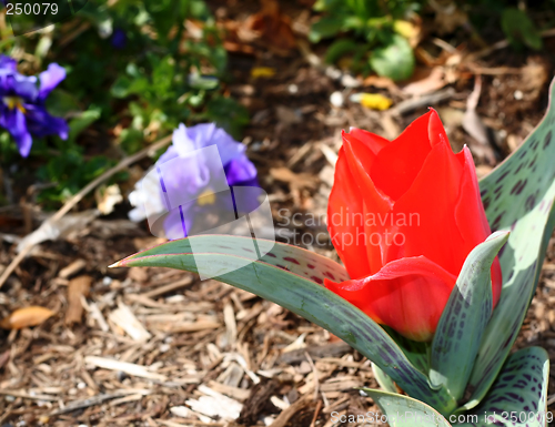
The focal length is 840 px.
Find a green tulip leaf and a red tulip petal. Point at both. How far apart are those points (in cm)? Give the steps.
Green tulip leaf: at (293, 295), depth ≈ 24.2 cm
Red tulip petal: at (474, 219), depth ≈ 24.8 cm
Offset across the image ≈ 5.8 cm
Depth offset = 24.8 − 24.2 = 0.6 cm
Straight-line distance = √(offset across the image² + depth offset²) = √(5.8² + 0.6²) = 5.8 cm
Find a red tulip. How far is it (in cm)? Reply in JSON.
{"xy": [405, 223], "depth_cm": 24.2}
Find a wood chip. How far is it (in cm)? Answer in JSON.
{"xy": [124, 367], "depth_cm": 37.5}
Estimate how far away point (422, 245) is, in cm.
24.7
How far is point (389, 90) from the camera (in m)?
0.52
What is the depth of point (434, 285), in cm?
25.1
